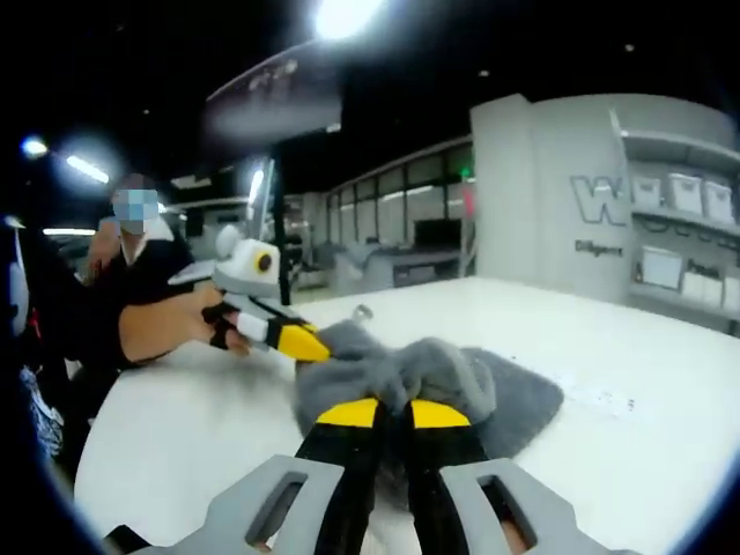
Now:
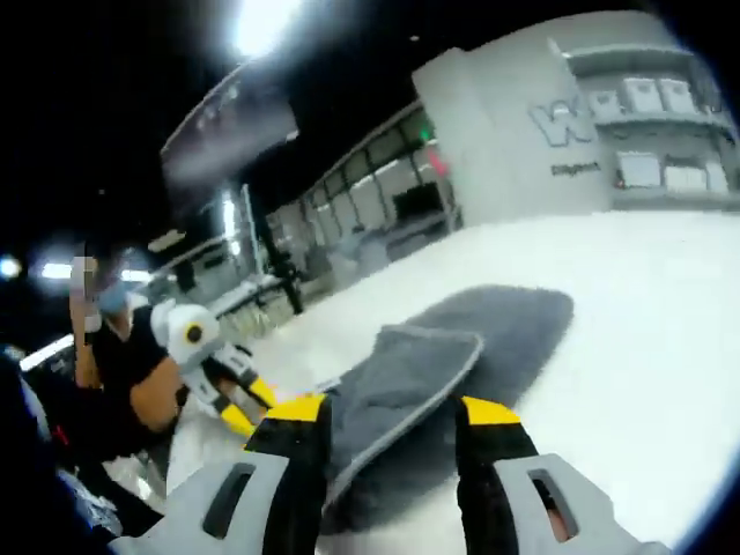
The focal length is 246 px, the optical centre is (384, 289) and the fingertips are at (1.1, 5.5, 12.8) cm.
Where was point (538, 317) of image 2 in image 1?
[532, 393]
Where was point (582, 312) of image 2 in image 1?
[571, 403]
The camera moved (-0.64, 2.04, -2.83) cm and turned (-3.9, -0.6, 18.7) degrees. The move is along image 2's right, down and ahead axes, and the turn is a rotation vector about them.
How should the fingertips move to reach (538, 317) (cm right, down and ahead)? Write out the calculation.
Same point in image 1: (532, 393)
Lens distortion: too large to triangulate
Depth by eye ≈ 22.8 cm
Right of the camera ≈ 16.7 cm
Down from the camera ≈ 3.1 cm
Offset = (right, down, depth) − fingertips = (16.7, 3.1, 22.8) − (1.1, 5.5, 12.8) = (15.6, -2.4, 10.0) cm
Is that point where the fingertips would close? no
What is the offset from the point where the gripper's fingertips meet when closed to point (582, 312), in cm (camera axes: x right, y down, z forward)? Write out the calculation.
Same point in image 1: (571, 403)
Lens distortion: too large to triangulate
Depth by eye ≈ 22.0 cm
Right of the camera ≈ 23.3 cm
Down from the camera ≈ 2.8 cm
Offset = (right, down, depth) − fingertips = (23.3, 2.8, 22.0) − (1.1, 5.5, 12.8) = (22.2, -2.7, 9.2) cm
Is that point where the fingertips would close? no
